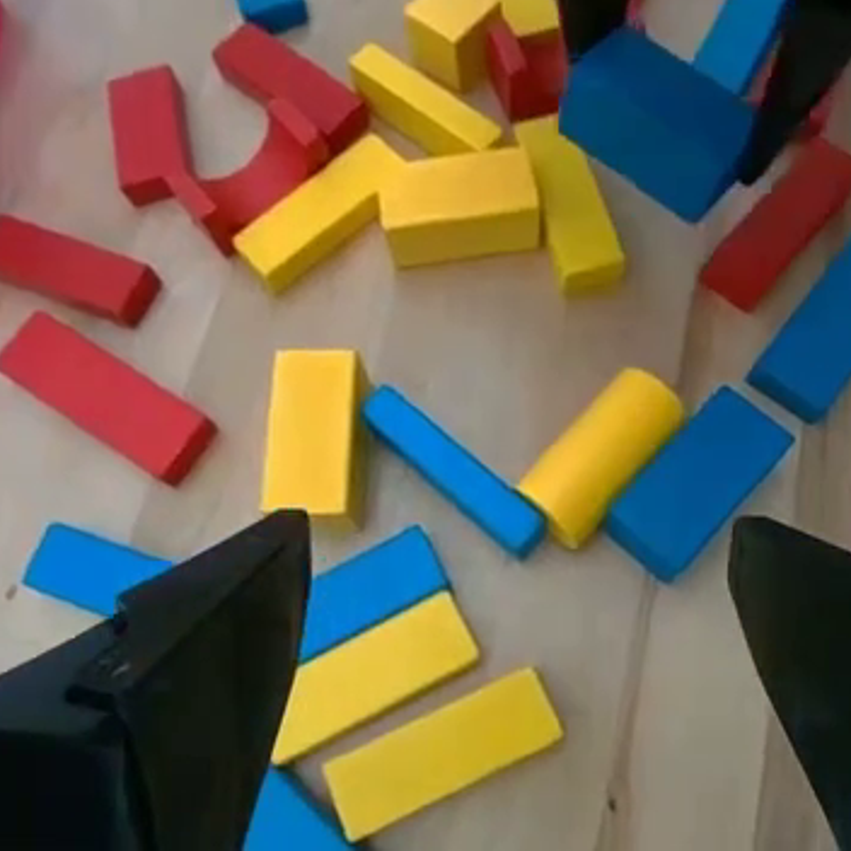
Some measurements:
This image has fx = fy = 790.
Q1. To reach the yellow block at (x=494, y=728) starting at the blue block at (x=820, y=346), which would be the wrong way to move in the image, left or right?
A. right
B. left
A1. A

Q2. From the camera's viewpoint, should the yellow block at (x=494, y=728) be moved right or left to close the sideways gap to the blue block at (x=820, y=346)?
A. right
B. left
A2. A

